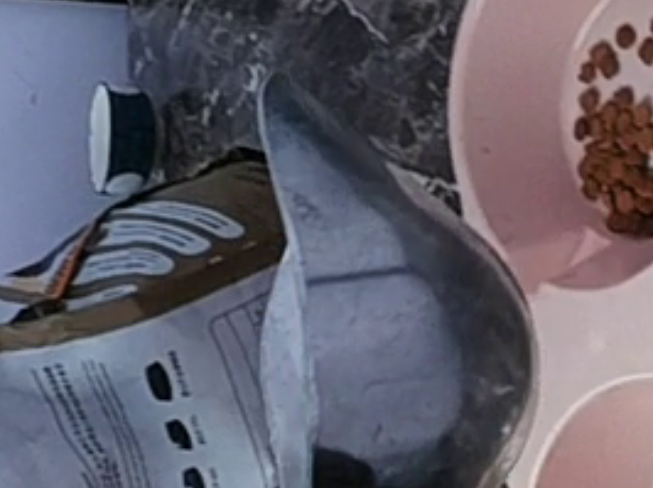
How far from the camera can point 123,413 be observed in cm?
33.0

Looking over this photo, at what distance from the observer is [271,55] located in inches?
23.30

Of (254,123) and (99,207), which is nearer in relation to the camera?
(254,123)

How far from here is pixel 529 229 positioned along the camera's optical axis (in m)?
0.29

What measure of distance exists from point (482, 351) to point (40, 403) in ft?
0.84

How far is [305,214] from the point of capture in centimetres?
11.1

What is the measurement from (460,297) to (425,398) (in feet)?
0.04

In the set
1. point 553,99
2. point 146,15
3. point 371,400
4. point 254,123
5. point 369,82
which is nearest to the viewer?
point 371,400

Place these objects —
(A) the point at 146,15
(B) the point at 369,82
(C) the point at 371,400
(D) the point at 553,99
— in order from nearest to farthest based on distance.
1. (C) the point at 371,400
2. (D) the point at 553,99
3. (B) the point at 369,82
4. (A) the point at 146,15

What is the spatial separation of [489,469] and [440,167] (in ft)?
1.02

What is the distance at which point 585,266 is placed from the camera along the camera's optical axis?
274 millimetres

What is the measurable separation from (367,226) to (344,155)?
19mm

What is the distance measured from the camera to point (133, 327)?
323 millimetres

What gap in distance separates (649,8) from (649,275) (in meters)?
0.10

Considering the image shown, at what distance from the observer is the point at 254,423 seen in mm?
345

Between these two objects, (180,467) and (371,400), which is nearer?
(371,400)

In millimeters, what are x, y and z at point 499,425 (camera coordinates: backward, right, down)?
(-107, 22, 24)

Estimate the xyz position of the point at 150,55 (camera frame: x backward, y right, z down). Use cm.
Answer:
(-89.1, -19.3, -20.5)

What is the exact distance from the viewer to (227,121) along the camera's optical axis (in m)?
0.68

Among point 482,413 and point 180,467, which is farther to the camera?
point 180,467

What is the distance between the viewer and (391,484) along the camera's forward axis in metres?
0.10

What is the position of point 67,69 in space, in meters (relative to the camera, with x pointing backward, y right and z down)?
(-1.004, -0.326, -0.213)

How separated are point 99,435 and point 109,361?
0.105ft
